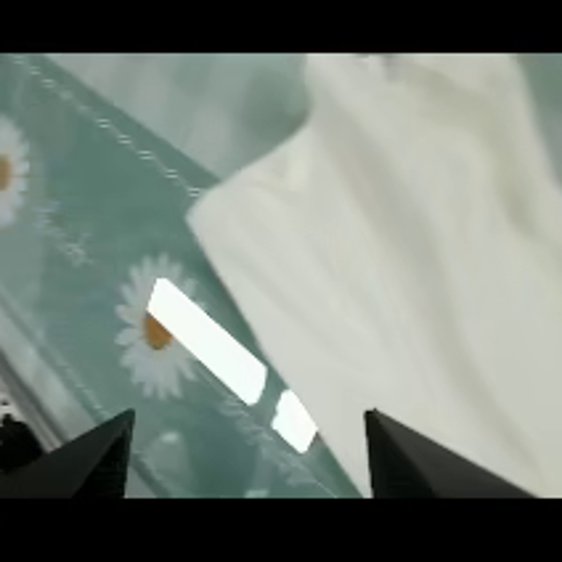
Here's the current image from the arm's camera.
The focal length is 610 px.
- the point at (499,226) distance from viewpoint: 310 millimetres.
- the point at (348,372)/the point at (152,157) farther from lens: The point at (152,157).
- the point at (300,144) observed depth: 382 millimetres.
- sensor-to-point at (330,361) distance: 384 millimetres.
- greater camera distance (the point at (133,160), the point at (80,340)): The point at (80,340).
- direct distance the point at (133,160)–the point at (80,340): 188 millimetres.
